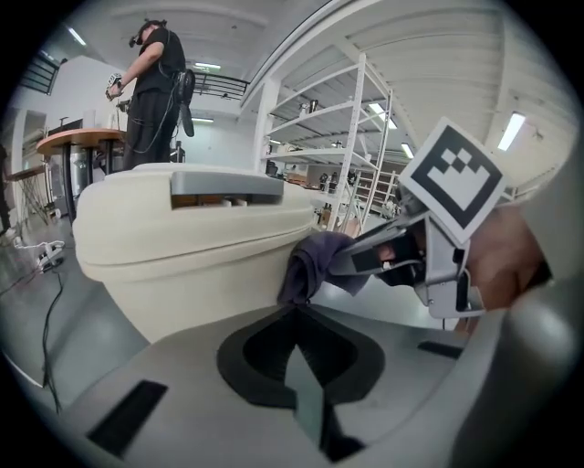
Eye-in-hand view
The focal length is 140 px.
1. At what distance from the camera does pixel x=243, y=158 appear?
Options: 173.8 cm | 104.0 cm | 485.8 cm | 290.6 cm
485.8 cm
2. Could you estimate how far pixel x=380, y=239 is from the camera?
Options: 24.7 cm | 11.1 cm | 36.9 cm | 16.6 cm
11.1 cm
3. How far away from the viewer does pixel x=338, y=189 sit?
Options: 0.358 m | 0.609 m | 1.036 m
1.036 m
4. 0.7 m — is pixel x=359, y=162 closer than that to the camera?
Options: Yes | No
No
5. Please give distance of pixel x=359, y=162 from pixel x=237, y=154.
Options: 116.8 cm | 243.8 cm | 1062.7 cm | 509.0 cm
509.0 cm
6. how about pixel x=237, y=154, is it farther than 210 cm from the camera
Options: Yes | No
Yes
